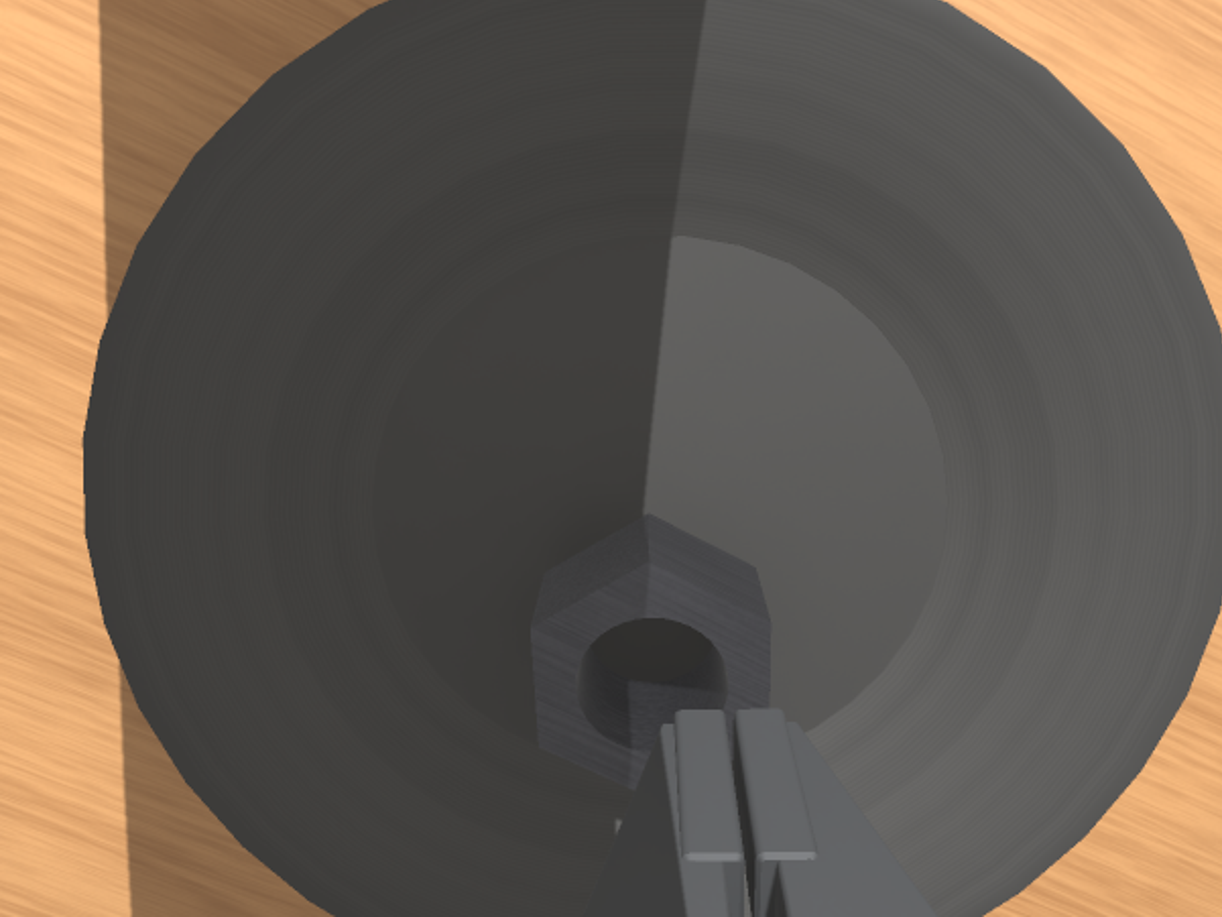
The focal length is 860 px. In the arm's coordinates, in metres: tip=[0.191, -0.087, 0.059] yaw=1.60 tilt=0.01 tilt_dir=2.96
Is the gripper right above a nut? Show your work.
Nut: pixel (631, 586)
Going straight down, the gripper lands at: (712, 633)
Offset right in the picture ≈ -0.013 m
Offset up in the picture ≈ 0.009 m
Picture right, in the arm's axes = (cos(yaw), sin(yaw)) = (cos(1.60), sin(1.60)) = (-0.029, 1.000)
Picture up, in the arm's axes = (-sin(yaw), cos(yaw)) = (-1.000, -0.029)
Move = offset right × picture right + offset up × picture up = -0.013 × (-0.029, 1.000) + 0.009 × (-1.000, -0.029) = (-0.009, -0.013) m
New position = tip + move = (0.191, -0.087) + (-0.009, -0.013) = (0.182, -0.100) m
Length of the move = √((-0.009)² + (-0.013)²) = 0.016 m
Lined up (within 0.02 m)? 0.016 < 0.02, so yes
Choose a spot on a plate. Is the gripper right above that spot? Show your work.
Plate: pixel (694, 346)
Going straight down, the gripper lands at: (712, 633)
Offset right in the picture ≈ -0.002 m
Offset up in the picture ≈ 0.043 m
Picture right, in the arm's axes = (cos(yaw), sin(yaw)) = (cos(1.60), sin(1.60)) = (-0.029, 1.000)
Picture up, in the arm's axes = (-sin(yaw), cos(yaw)) = (-1.000, -0.029)
Move = offset right × picture right + offset up × picture up = -0.002 × (-0.029, 1.000) + 0.043 × (-1.000, -0.029) = (-0.043, -0.003) m
New position = tip + move = (0.191, -0.087) + (-0.043, -0.003) = (0.148, -0.090) m
Length of the move = √((-0.043)² + (-0.003)²) = 0.043 m
Lined up (within 0.02 m)? 0.043 ≥ 0.02, so no
